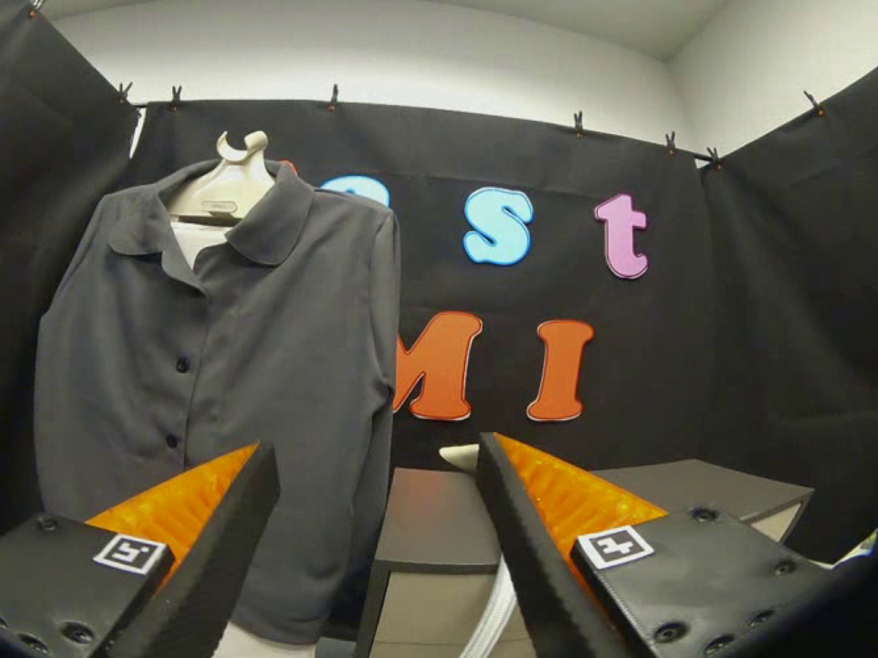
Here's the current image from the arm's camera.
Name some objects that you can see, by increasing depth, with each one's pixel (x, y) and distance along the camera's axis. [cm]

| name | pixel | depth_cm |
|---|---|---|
| dark gray shirt | [153, 367] | 42.9 |
| white clothes hanger | [226, 193] | 52.9 |
| orange letter | [440, 355] | 110.9 |
| orange letter | [564, 340] | 111.3 |
| light blue letter | [500, 218] | 120.6 |
| pink letter | [621, 219] | 120.8 |

